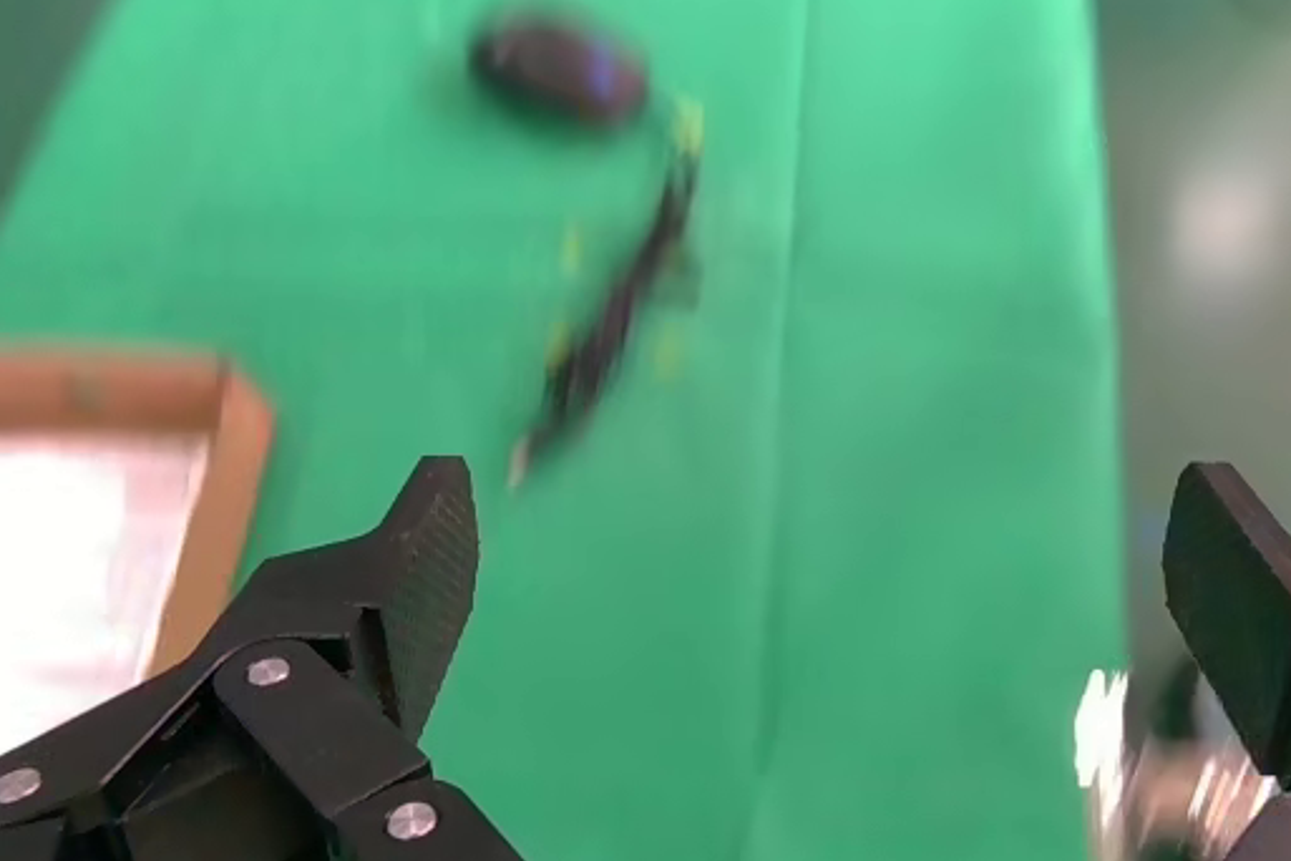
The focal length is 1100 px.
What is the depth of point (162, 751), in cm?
10.1
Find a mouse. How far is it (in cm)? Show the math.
Pixel: (557, 66)
Opposite edges: (475, 43), (647, 90)
Size in the image = √((647 − 475)² + (90 − 43)²) = 178 px
Actual size ≈ 10.0 cm
Depth = focal length × actual size / size in the image = 1100 × 10.0 / 178 = 61.8 cm
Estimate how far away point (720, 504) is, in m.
0.498
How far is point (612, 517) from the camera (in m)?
0.496
